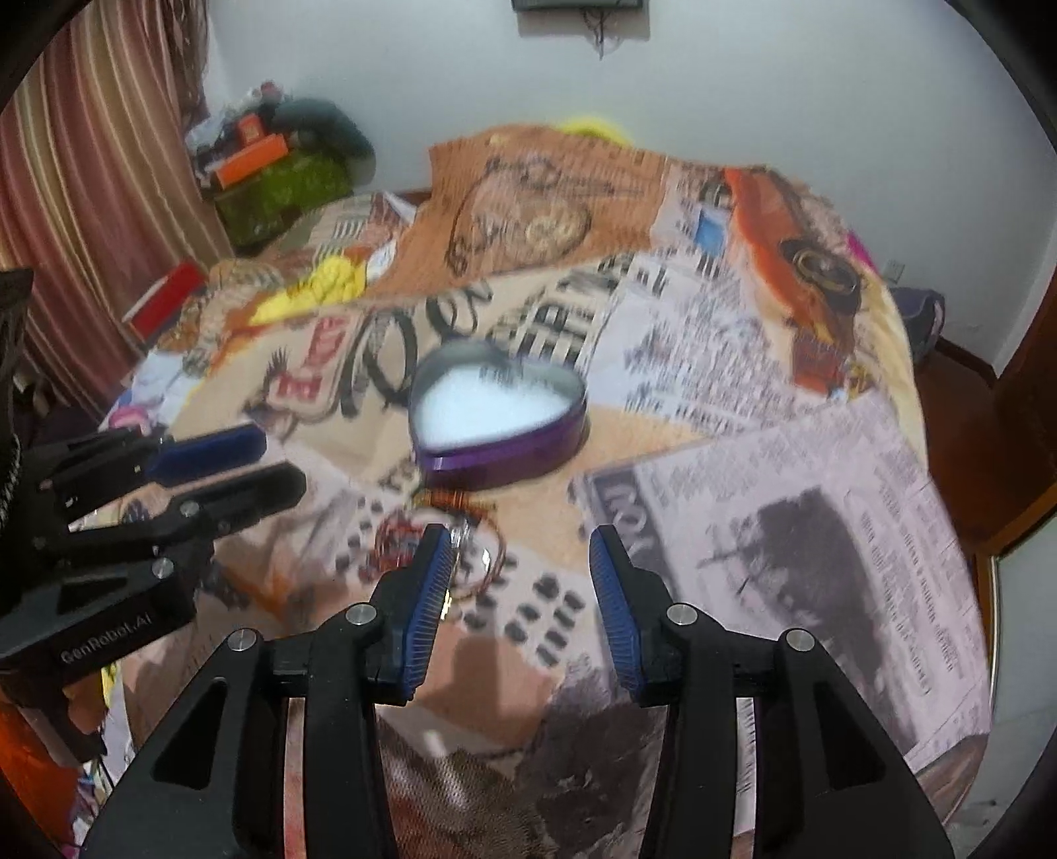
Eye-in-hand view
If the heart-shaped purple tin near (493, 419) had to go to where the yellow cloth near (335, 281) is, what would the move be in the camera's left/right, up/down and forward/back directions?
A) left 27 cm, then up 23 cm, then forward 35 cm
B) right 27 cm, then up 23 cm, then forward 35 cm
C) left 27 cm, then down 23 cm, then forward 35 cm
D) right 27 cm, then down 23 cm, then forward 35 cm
A
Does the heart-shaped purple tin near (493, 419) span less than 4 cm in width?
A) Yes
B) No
B
